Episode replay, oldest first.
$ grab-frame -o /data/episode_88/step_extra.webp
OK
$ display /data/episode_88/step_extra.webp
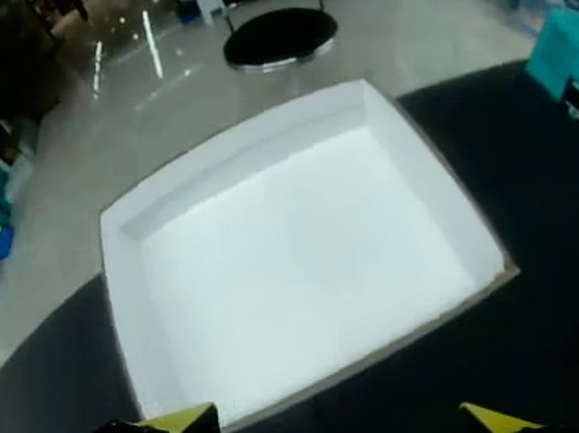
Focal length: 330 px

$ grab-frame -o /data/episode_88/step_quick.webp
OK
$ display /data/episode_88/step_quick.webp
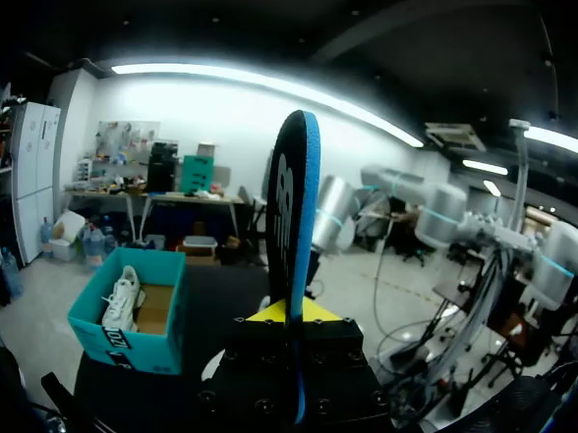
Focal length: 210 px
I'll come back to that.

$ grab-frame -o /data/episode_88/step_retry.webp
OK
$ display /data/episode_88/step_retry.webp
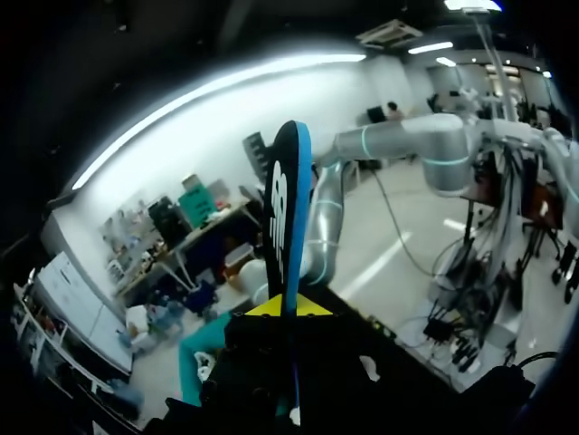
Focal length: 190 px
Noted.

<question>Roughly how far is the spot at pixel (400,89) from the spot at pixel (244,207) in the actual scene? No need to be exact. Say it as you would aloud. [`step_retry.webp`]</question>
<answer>Four hundred seventy-five centimetres</answer>
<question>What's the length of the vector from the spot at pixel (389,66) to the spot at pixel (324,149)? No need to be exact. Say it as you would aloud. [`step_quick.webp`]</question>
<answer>One hundred eighty-six centimetres</answer>
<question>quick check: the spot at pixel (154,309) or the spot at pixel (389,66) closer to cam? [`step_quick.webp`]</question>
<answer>The spot at pixel (154,309)</answer>
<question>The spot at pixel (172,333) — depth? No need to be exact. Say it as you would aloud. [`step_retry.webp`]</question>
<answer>One hundred eighty centimetres</answer>
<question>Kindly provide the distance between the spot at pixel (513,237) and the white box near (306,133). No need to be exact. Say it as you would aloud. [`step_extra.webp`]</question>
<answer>Thirty centimetres</answer>
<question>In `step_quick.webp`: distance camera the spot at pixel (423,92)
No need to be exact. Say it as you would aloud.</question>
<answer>Two hundred fifty-eight centimetres</answer>
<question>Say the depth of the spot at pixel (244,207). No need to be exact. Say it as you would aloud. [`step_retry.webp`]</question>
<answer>Two hundred fifty-nine centimetres</answer>
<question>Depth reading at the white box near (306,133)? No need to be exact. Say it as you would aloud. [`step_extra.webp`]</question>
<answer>Forty-four centimetres</answer>
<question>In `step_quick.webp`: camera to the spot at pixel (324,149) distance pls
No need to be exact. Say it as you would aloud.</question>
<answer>Three hundred forty centimetres</answer>
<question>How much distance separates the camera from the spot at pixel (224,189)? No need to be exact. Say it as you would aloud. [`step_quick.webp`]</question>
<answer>Three hundred two centimetres</answer>
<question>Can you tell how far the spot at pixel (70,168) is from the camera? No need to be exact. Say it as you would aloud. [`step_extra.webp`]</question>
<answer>One hundred eighty-six centimetres</answer>
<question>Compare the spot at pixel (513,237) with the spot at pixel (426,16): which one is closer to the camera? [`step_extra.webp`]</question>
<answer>The spot at pixel (513,237)</answer>
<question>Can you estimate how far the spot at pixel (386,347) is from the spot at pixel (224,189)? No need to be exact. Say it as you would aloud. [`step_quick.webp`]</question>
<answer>Two hundred eighty-eight centimetres</answer>
